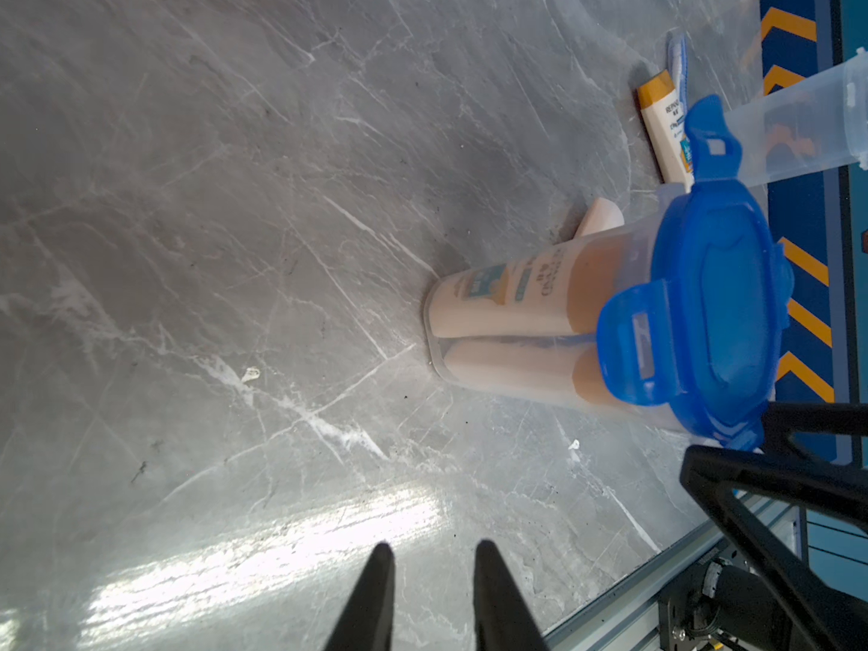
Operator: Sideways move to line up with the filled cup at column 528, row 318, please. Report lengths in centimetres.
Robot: right 4.0 cm
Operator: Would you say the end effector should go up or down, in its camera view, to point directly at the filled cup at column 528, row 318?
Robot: up
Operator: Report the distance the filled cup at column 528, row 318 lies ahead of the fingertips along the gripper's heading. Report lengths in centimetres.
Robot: around 9.8 cm
